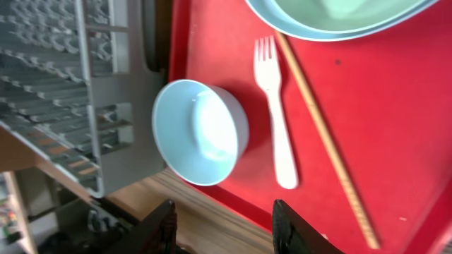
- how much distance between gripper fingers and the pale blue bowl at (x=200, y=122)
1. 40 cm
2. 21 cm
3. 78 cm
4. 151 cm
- 2
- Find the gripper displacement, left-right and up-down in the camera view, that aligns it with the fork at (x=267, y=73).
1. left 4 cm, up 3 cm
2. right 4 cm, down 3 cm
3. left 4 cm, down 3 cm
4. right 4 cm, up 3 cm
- 4
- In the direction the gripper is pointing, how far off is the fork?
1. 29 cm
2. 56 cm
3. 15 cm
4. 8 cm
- 3
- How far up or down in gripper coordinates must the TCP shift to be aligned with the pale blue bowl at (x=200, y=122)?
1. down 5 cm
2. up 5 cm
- 1
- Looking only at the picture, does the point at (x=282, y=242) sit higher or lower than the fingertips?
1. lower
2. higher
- 1
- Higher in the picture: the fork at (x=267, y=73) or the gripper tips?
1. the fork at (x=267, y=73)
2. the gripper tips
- 1
